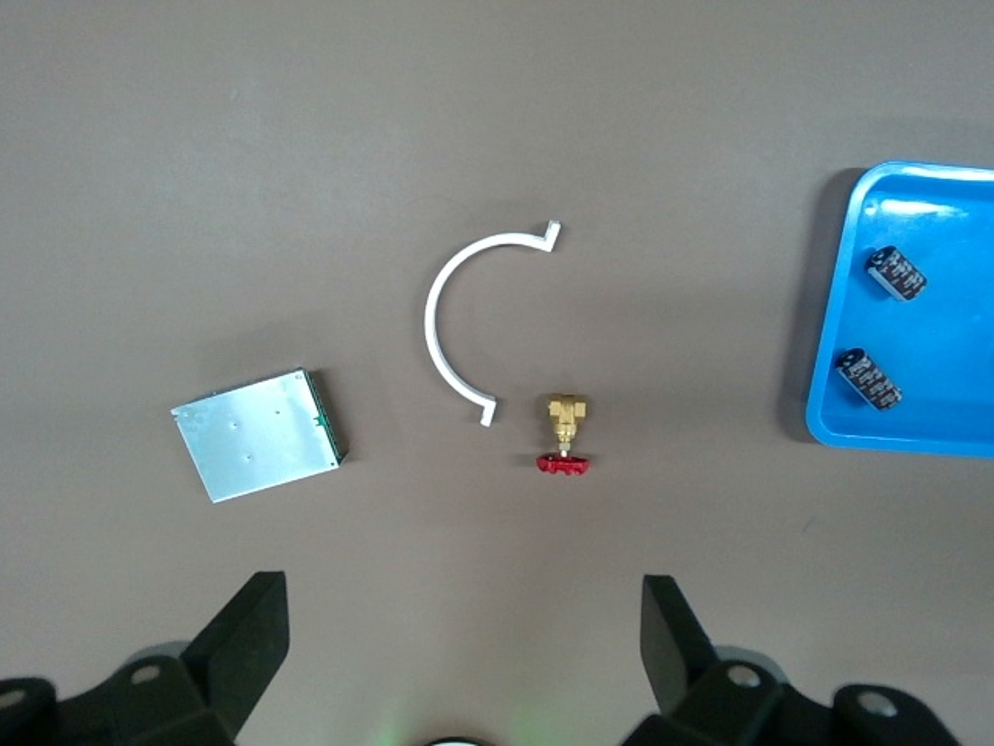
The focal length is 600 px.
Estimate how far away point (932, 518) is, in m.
0.632
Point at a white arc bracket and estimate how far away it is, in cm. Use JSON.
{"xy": [505, 240], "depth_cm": 53.3}
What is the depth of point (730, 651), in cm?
66.1
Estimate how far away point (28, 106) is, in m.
0.520
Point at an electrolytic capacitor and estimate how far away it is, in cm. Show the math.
Position in the image: (854, 364)
Edges: (843, 352), (892, 406)
Span in the image = sqrt((892 - 843)^2 + (406 - 352)^2) = 73 px
Actual span: about 7.0 cm
Distance = focal length * actual span / span in the image = 600 * 7.0 / 73 = 57.5 cm
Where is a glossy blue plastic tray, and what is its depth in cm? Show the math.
Position in the image: (929, 210)
Edges: (898, 449), (918, 164)
Span in the image = sqrt((918 - 898)^2 + (449 - 164)^2) = 286 px
Actual span: about 26.2 cm
Distance = focal length * actual span / span in the image = 600 * 26.2 / 286 = 55.0 cm
